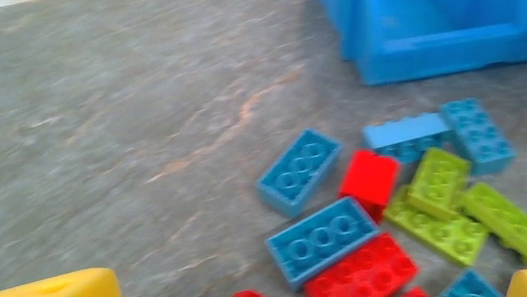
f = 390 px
Which has less clearance from the photo's bottom edge, the blue lego at (287, 186) or the small blue studded brick at (311, 245)?
Answer:
The small blue studded brick.
Turn the image a quarter turn counterclockwise. Which of the small blue studded brick at (311, 245) or the blue lego at (287, 186) would then be further left?
Answer:
The blue lego.
